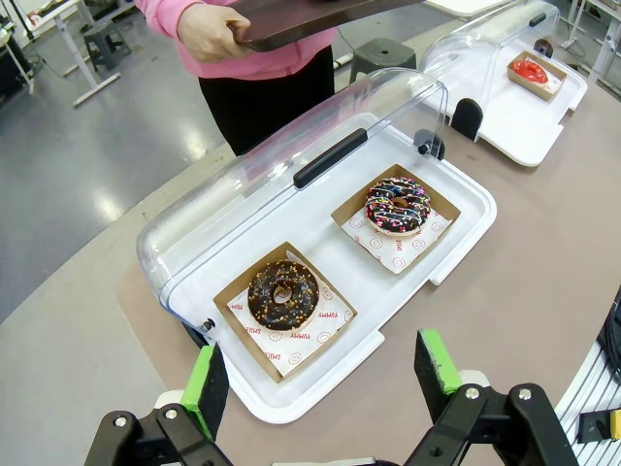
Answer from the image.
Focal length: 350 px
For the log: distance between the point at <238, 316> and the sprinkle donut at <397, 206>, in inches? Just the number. 10.5
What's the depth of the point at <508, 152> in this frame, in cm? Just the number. 53.0
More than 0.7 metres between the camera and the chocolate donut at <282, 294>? No.
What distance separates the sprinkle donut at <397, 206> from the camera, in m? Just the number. 0.478
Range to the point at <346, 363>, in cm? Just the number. 40.0
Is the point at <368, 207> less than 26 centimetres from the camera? No.
